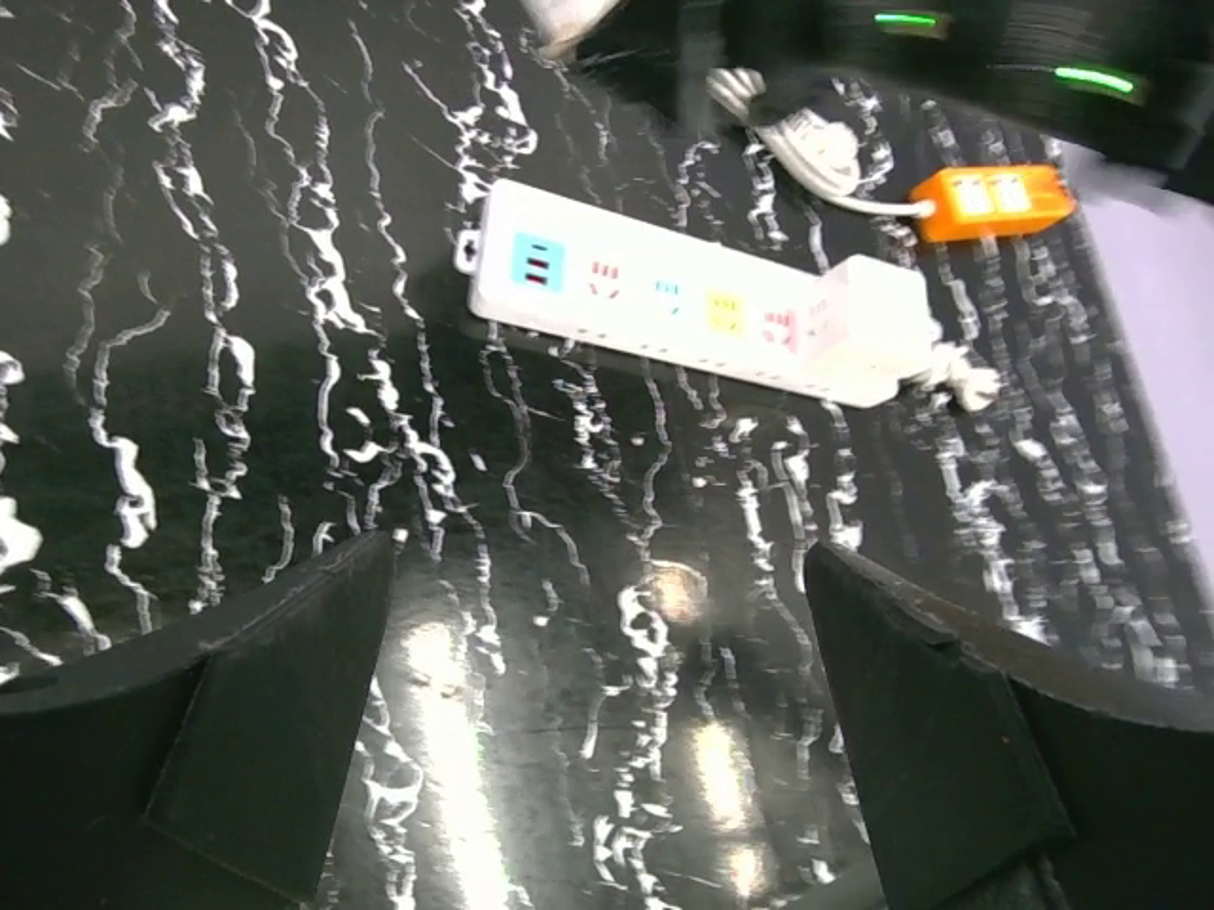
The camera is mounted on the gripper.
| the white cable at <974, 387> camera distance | 0.571 metres |
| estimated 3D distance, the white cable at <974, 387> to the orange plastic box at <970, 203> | 0.156 metres |
